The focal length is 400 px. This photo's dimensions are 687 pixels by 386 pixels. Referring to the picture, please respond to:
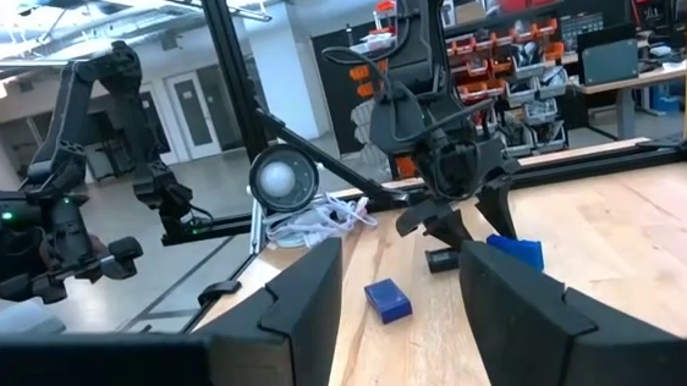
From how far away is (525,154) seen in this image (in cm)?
213.6

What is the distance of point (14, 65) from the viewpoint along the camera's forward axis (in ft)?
15.460

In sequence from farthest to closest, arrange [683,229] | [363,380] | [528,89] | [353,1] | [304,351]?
[353,1], [528,89], [683,229], [363,380], [304,351]

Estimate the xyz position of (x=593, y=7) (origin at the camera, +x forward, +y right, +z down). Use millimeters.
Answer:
(3588, 2389, -1770)

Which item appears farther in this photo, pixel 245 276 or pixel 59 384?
pixel 245 276

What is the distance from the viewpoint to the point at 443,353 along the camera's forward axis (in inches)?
13.97

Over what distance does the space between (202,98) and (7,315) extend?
482.0 centimetres

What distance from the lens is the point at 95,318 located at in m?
2.701

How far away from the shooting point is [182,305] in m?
2.573

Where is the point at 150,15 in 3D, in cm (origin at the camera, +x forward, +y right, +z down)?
(495.4, -241.2, -223.1)

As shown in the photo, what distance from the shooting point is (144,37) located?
5108 millimetres

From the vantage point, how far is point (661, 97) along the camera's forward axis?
10.463 ft

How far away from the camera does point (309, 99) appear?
17.530 feet

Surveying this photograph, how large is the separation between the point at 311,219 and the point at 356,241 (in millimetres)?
86

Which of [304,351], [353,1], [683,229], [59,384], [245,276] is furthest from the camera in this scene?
[353,1]

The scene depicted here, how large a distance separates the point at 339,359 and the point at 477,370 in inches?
5.15

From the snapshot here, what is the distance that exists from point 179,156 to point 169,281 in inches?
112.84

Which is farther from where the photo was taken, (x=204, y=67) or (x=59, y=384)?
(x=204, y=67)

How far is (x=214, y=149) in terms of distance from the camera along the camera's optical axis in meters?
5.403

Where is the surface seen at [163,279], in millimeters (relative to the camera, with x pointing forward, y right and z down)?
(3103, -1391, 665)

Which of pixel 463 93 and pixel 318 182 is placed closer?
pixel 318 182

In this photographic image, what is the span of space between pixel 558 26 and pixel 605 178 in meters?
1.771

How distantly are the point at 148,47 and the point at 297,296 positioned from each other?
6002 millimetres
